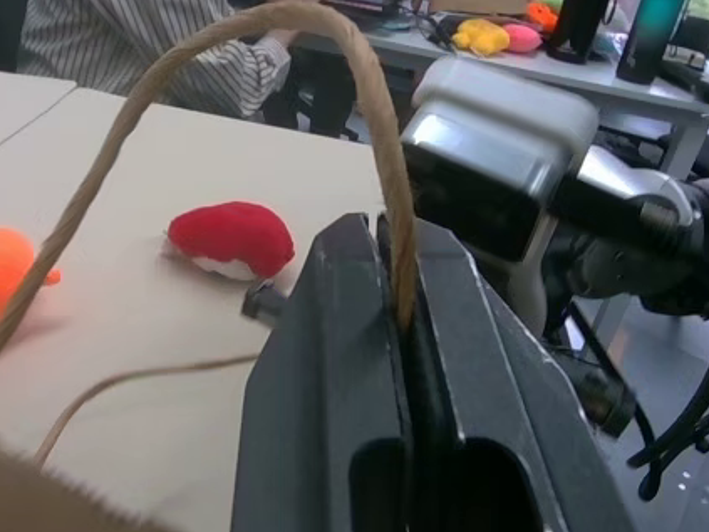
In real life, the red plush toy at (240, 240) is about 73 millimetres long.
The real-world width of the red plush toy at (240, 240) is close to 51 millimetres.
